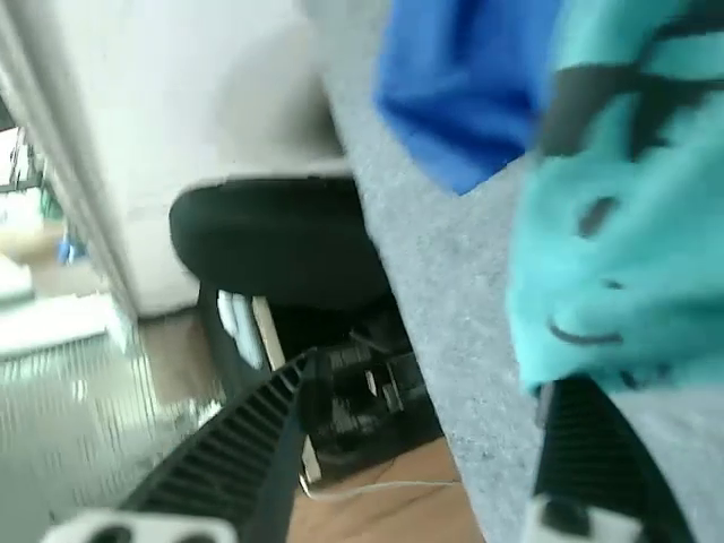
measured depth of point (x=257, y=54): 65.1 cm.
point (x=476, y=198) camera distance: 30.5 cm.
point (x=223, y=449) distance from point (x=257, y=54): 64.7 cm.
